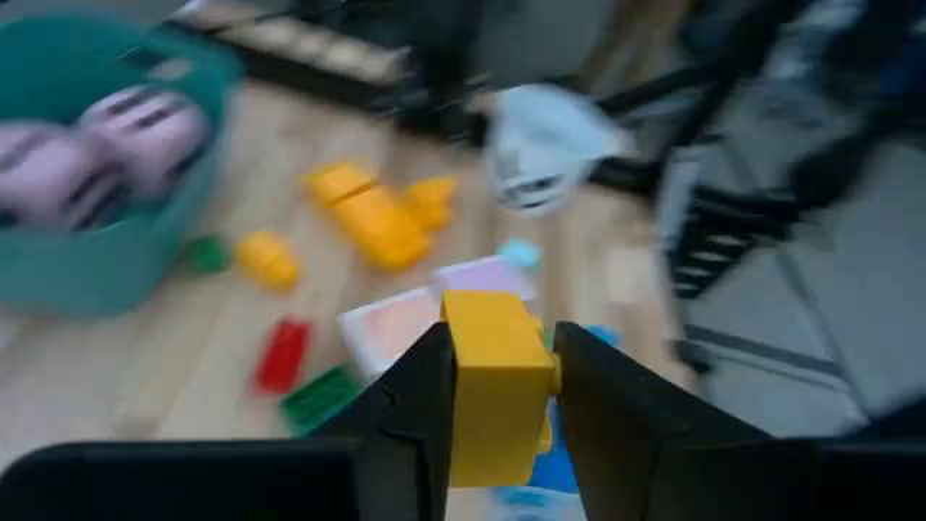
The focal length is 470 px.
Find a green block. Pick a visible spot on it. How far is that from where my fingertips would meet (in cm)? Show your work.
Where the fingertips would meet: pixel (509, 347), depth: about 11.0 cm
Green block: pixel (323, 397), depth: about 37.8 cm
Ahead = object depth - fingertip depth = 37.8 - 11.0 = 26.8 cm
Right of the fingertips: about -12.5 cm
Down from the fingertips: about 8.8 cm
Straight-line distance = sqrt(ahead^2 + right^2 + down^2) = sqrt(26.8^2 + (-12.5)^2 + 8.8^2) = 30.9 cm
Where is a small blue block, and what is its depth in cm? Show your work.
Position in the image: (523, 253)
Edges: (504, 244), (539, 262)
Size in pixels = sqrt((539 - 504)^2 + (262 - 244)^2) = 39 px
True size: about 4.7 cm
Distance = focal length * true size / size in pixels = 470 * 4.7 / 39 = 56.6 cm
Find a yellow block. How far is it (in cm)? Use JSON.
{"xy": [507, 371], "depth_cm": 9.1}
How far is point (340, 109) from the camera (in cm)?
66.2
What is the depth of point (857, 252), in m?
2.486
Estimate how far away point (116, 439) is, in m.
0.336
